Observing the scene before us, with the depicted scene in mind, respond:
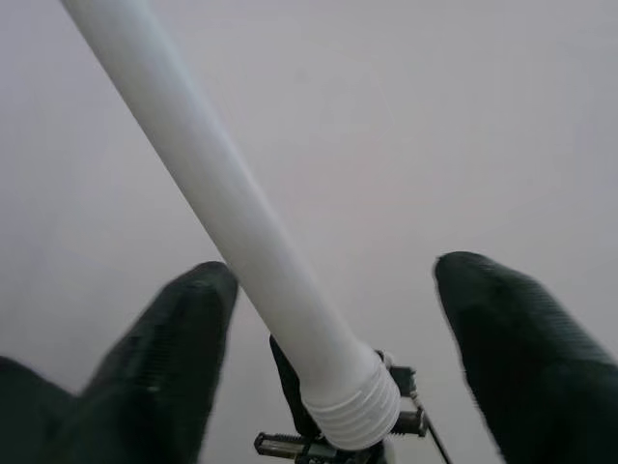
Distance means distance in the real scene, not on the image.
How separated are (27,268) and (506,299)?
39.14 inches

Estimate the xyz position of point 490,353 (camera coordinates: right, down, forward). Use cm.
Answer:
(3.4, 2.3, 7.5)

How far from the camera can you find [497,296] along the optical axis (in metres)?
0.074

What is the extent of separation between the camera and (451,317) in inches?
3.59

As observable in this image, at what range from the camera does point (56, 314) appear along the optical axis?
813 millimetres

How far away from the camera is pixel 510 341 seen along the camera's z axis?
69 mm

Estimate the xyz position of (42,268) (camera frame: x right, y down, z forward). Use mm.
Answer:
(-570, 73, 827)

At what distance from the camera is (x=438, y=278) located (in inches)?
3.93

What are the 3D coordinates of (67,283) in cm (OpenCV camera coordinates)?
(-51.3, 10.4, 81.8)

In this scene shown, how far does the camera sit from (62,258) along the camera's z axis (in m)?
0.823

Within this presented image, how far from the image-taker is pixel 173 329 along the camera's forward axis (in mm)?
69

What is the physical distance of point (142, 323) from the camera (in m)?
0.069

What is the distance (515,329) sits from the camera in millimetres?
69
